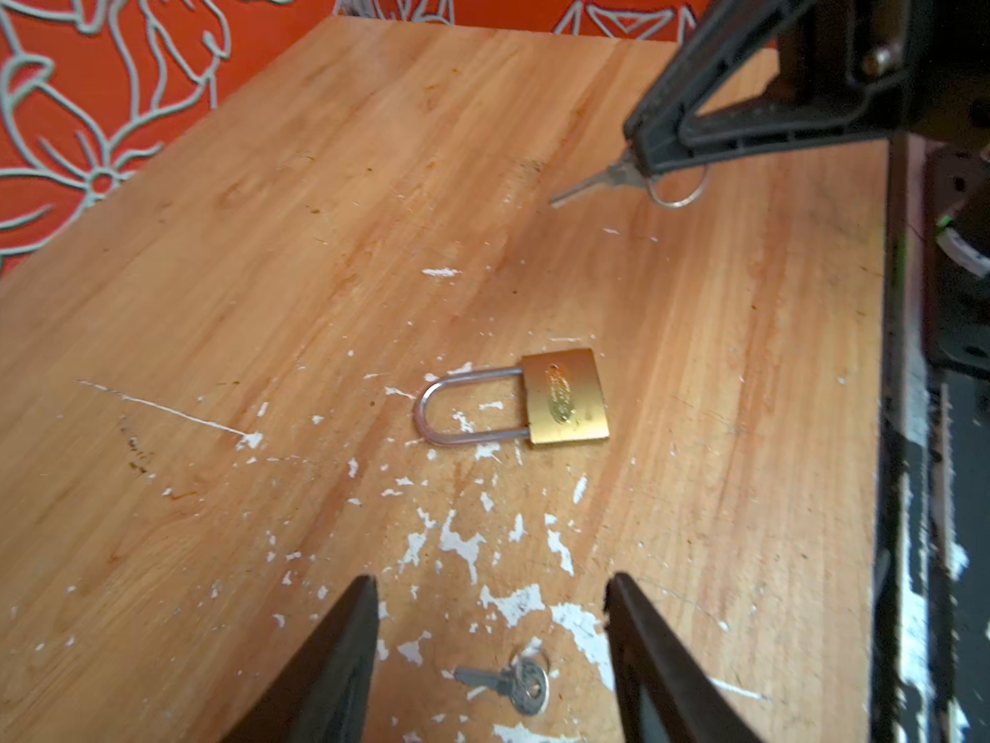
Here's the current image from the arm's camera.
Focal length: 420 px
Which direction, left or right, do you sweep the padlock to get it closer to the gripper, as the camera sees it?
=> Left.
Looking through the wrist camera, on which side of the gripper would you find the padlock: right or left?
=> Right.
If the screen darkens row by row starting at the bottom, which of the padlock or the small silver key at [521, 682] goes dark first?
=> The small silver key.
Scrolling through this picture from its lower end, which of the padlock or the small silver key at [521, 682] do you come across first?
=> The small silver key.
